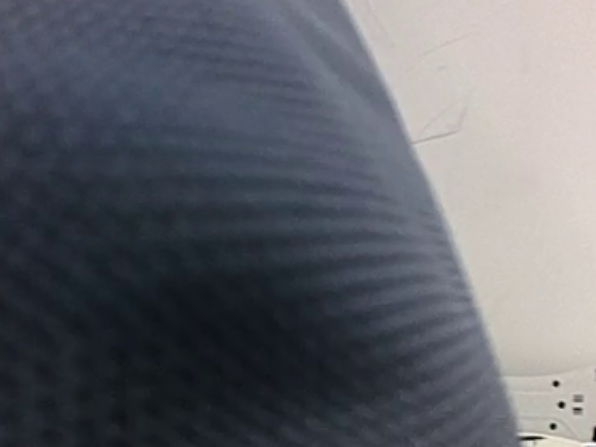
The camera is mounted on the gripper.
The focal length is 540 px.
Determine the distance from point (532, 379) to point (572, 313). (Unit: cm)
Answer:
29
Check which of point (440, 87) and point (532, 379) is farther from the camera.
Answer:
point (440, 87)
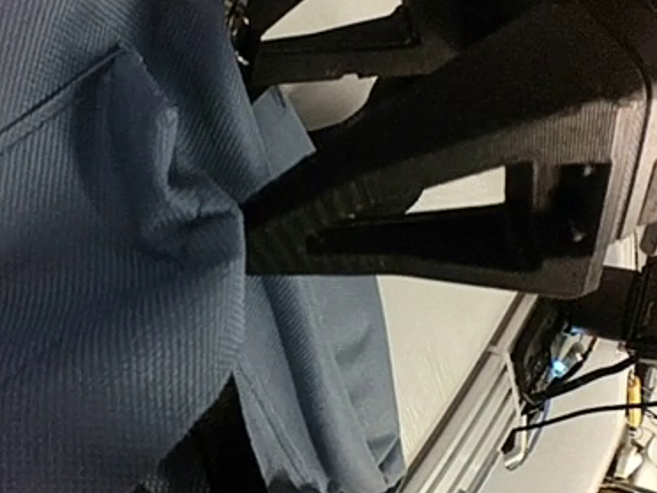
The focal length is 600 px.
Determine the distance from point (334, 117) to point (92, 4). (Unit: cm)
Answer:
13
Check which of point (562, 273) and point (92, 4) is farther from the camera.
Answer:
point (562, 273)
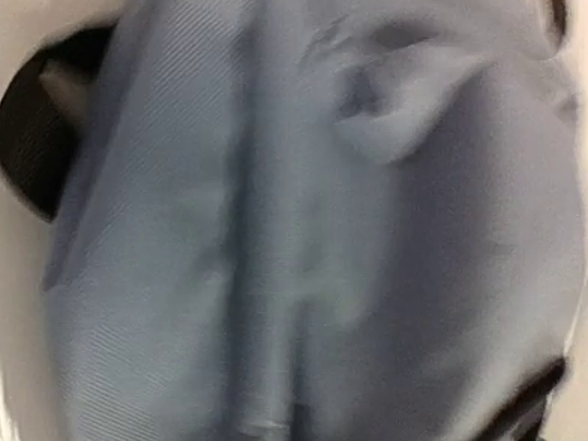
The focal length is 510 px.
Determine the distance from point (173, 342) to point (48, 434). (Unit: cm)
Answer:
10
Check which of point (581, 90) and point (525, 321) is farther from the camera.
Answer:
point (581, 90)
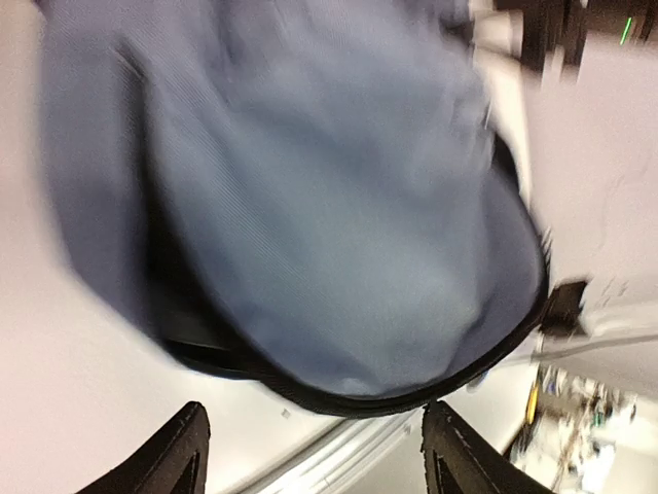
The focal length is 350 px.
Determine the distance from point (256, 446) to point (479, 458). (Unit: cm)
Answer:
27
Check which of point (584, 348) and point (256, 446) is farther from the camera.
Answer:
point (584, 348)
